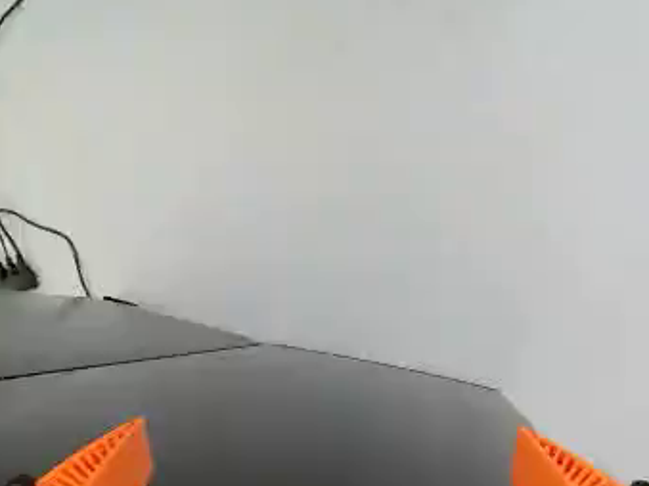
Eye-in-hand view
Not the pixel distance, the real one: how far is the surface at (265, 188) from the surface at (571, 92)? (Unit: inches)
24.1
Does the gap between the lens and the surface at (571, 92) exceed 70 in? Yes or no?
No
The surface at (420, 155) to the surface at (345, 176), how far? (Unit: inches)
6.0
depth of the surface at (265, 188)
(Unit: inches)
39.3
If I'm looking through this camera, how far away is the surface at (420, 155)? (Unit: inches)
37.0
